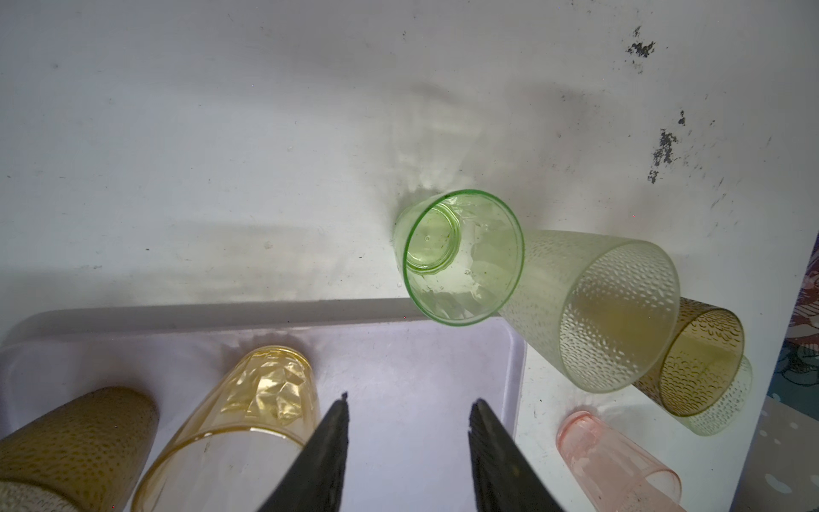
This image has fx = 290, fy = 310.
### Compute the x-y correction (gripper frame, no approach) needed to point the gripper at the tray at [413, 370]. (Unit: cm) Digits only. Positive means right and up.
+0.7, -11.1

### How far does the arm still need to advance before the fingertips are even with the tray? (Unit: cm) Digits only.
11.7

